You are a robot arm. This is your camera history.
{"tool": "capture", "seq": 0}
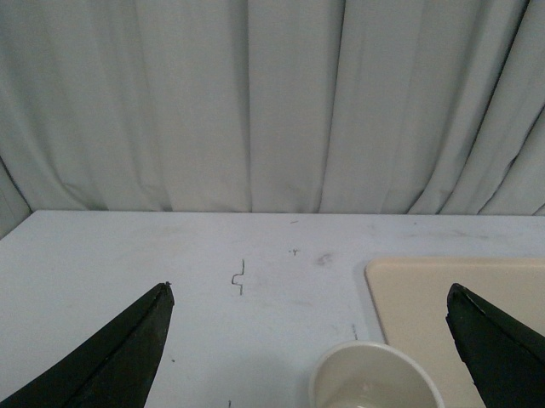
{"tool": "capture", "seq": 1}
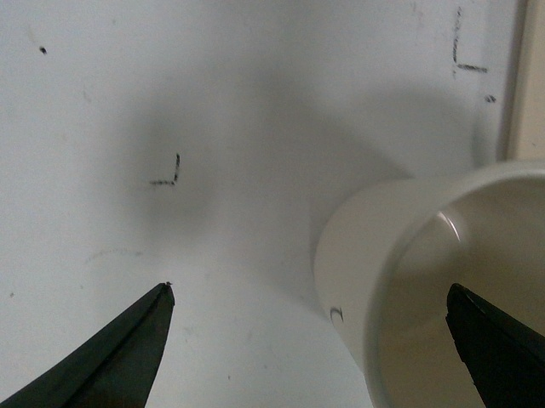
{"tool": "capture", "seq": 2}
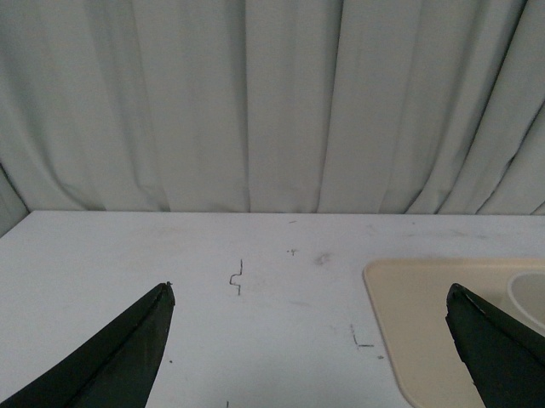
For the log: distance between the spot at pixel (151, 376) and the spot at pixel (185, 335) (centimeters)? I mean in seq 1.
8.3 cm
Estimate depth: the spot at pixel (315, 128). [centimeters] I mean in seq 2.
50.8 cm
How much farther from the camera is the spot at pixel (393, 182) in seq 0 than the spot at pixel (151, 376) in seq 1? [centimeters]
48.7 cm
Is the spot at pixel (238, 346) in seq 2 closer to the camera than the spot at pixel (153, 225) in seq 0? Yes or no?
yes
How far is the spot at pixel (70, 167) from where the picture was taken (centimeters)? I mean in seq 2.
55.1 cm
